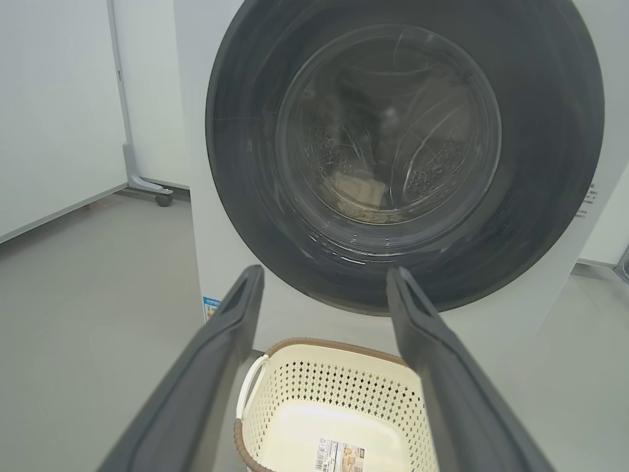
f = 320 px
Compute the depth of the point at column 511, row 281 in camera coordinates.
41.8cm.
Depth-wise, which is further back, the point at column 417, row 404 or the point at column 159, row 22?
The point at column 159, row 22.
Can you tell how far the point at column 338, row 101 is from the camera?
44.4cm.
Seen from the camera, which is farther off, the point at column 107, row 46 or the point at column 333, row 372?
The point at column 107, row 46.
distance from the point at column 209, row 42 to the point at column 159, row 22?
92.6cm.
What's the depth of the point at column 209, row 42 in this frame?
41.1cm.
